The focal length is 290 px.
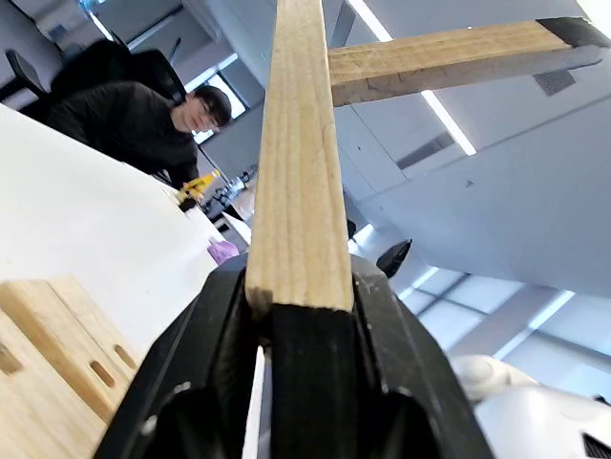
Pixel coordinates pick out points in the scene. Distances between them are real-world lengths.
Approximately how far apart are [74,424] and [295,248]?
0.236 meters

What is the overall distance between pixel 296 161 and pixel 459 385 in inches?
2.72

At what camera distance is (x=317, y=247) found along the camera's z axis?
6.9 cm

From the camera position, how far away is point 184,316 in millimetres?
67

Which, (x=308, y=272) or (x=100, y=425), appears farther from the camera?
(x=100, y=425)

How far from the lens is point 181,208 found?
1.088 meters

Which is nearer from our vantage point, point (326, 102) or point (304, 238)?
point (304, 238)

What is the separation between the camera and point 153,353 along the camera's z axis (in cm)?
6.6

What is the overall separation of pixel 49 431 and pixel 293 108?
0.239 m

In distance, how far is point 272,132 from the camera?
0.092 m

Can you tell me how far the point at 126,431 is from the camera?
63 millimetres

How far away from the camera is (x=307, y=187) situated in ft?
0.257

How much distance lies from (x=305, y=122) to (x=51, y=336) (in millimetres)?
271

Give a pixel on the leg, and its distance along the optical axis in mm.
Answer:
[298, 143], 87 mm

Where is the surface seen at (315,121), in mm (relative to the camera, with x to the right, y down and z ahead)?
(3, -39, 92)

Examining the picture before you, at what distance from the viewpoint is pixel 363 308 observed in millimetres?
64

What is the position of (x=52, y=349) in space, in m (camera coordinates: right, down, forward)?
(-0.199, 0.083, 0.227)

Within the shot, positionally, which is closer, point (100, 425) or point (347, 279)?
point (347, 279)
